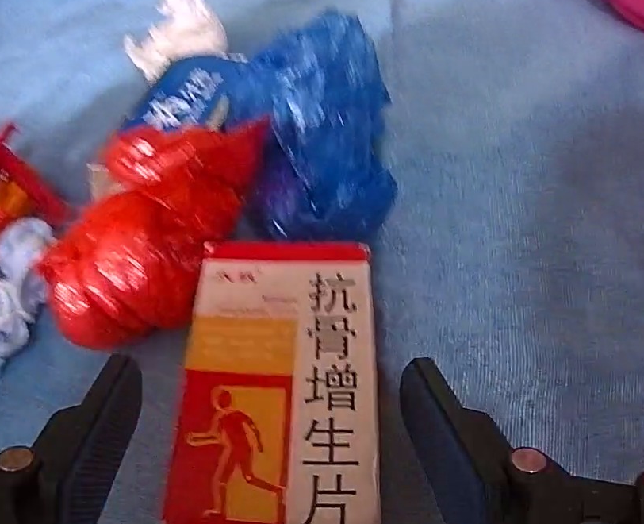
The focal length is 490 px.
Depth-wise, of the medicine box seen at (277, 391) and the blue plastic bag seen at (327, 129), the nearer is the medicine box.
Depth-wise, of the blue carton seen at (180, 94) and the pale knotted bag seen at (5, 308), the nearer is the pale knotted bag.
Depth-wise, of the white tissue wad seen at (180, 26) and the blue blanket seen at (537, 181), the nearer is the blue blanket.
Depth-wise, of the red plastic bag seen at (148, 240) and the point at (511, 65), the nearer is the red plastic bag seen at (148, 240).
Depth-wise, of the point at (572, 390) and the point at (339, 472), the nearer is the point at (339, 472).
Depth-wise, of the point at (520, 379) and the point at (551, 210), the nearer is the point at (520, 379).
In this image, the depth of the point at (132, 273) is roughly 14.7 cm.
